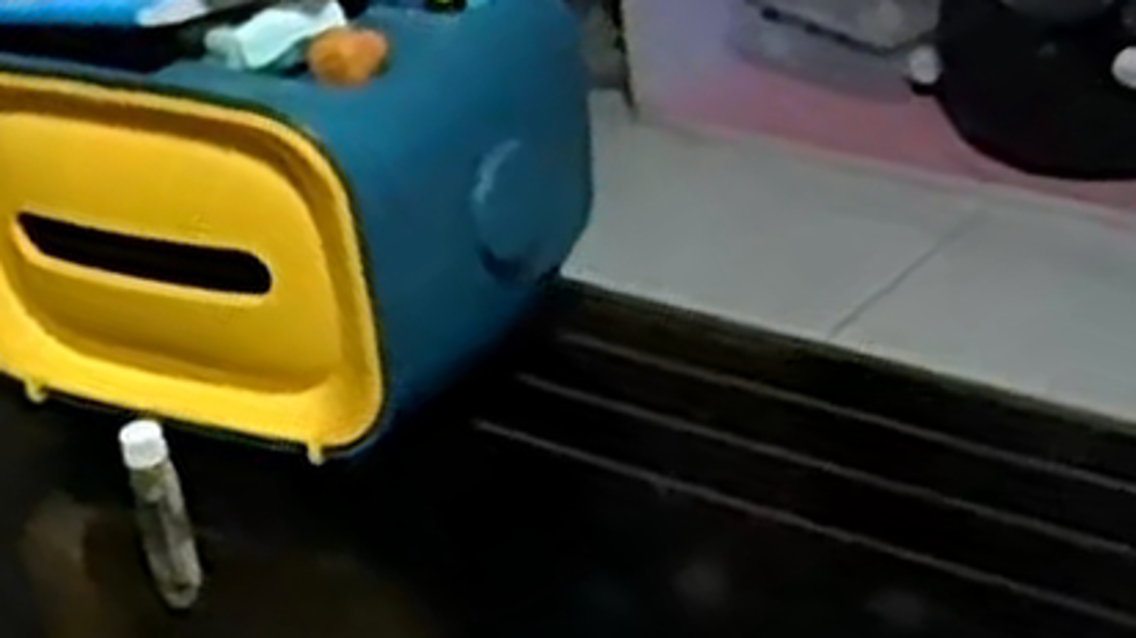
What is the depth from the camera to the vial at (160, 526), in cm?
67.5
